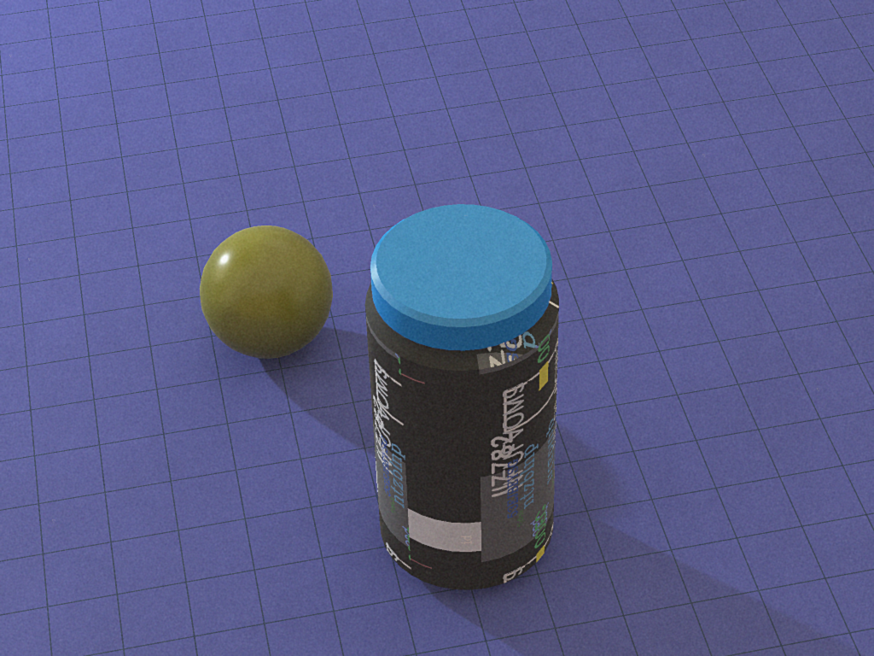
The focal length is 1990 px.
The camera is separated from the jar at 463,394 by 68.5 cm.
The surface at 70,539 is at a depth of 79.1 cm.
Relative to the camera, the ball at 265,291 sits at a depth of 82.2 cm.
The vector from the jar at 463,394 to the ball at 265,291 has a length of 16.3 cm.
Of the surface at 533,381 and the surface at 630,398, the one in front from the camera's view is the surface at 533,381.
